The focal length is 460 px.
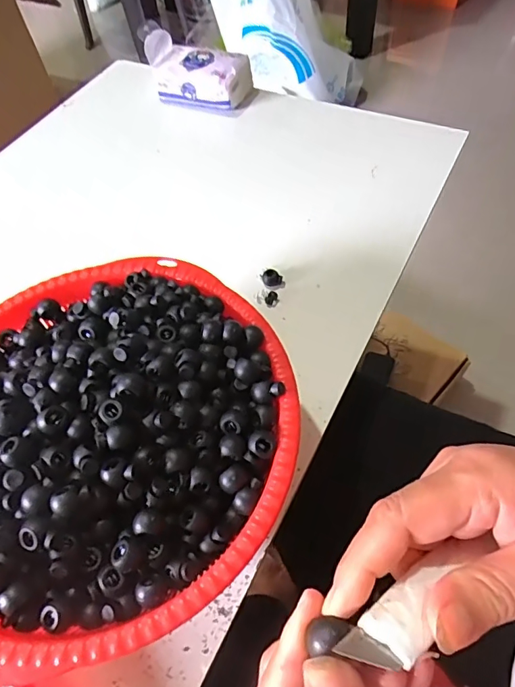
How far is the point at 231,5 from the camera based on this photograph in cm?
113.8

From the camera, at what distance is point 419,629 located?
0.152m

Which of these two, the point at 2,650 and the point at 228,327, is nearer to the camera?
the point at 2,650

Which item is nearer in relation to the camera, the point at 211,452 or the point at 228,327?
the point at 211,452

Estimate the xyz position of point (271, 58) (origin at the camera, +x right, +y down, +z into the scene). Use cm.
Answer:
(3.5, -72.8, 118.6)

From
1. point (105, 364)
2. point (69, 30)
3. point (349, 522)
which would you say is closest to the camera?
point (105, 364)

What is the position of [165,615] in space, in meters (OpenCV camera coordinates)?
(-0.042, 0.125, 0.213)

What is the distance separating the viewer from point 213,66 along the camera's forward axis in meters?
0.544

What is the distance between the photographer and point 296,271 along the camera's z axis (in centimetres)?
42.4

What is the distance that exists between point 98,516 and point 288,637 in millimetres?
119

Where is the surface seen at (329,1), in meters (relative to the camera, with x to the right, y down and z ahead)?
(0.272, -1.292, 1.750)

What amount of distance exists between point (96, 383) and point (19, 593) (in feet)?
0.349

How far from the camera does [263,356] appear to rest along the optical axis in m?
0.283

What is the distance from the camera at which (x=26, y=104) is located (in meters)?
1.350

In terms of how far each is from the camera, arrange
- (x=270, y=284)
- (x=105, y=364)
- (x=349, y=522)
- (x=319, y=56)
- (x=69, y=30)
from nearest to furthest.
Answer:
(x=105, y=364) < (x=270, y=284) < (x=349, y=522) < (x=319, y=56) < (x=69, y=30)

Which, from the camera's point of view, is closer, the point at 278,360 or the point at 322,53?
the point at 278,360

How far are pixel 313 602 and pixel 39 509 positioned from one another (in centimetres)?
14.3

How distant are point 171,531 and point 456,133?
0.517m

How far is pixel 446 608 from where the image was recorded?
0.498 ft

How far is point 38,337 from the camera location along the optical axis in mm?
308

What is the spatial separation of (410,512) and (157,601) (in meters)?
0.134

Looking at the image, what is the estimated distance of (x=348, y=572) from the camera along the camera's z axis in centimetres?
16.5
